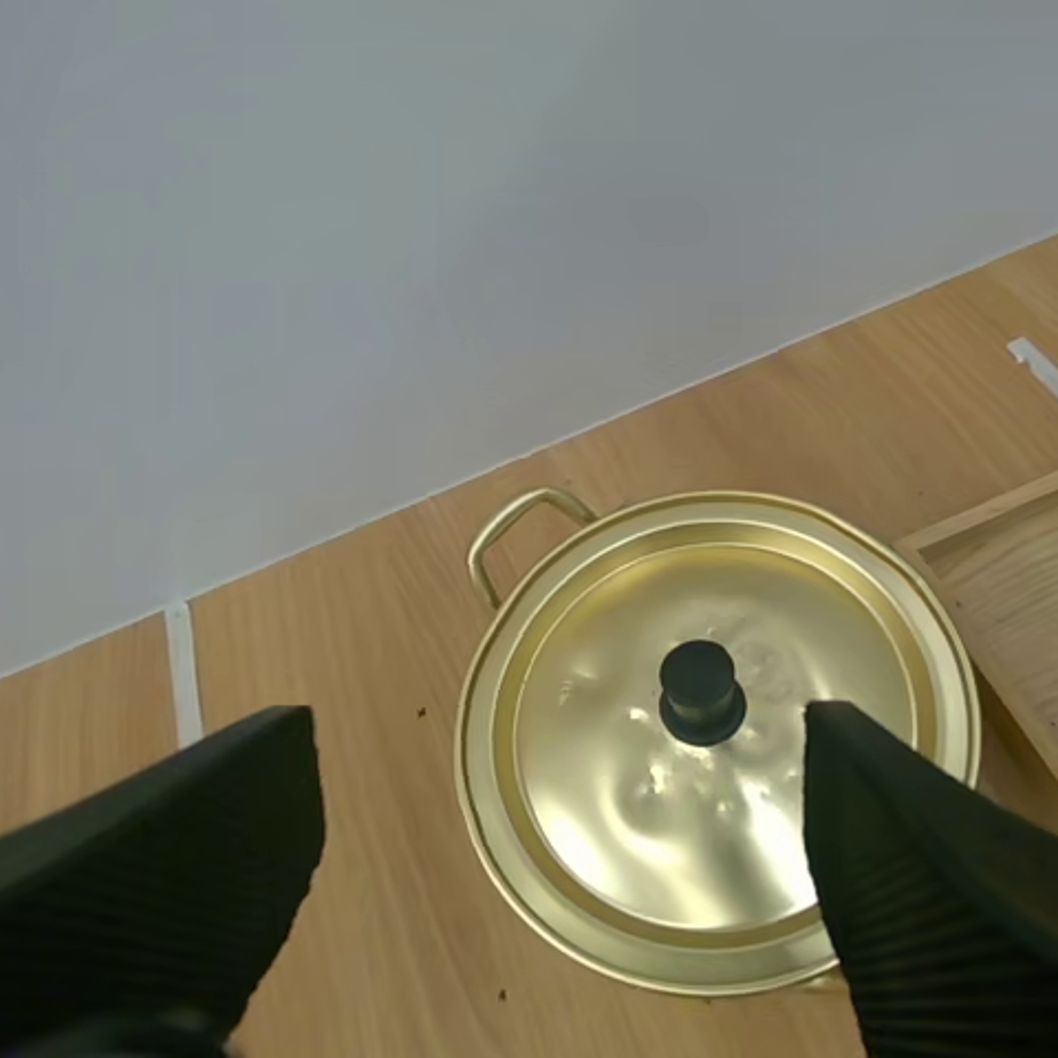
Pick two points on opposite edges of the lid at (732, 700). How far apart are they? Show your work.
Actual span ≈ 16.9 cm
Edges: (547, 938), (865, 532)
Span in pixels = sqrt((865 - 547)^2 + (938 - 532)^2) = 516 px
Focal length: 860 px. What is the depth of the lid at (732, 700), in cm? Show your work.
Distance = focal length * actual span / span in pixels = 860 * 16.9 / 516 = 28.2 cm
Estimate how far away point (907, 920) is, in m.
0.08
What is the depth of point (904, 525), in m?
0.40
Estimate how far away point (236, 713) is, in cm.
40.0
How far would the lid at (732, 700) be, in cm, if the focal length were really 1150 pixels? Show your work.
Distance = focal length * actual span / span in pixels = 1150 * 16.9 / 516 = 37.7 cm
